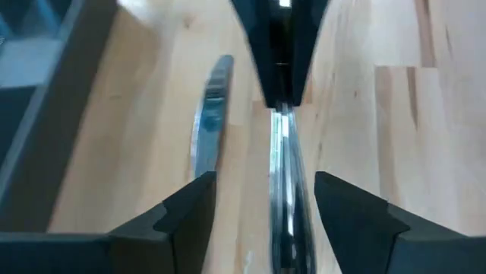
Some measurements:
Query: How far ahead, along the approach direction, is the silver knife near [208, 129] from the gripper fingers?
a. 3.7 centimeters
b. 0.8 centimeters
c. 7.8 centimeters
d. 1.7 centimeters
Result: c.
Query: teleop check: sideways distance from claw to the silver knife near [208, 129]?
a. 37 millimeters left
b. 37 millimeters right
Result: a.
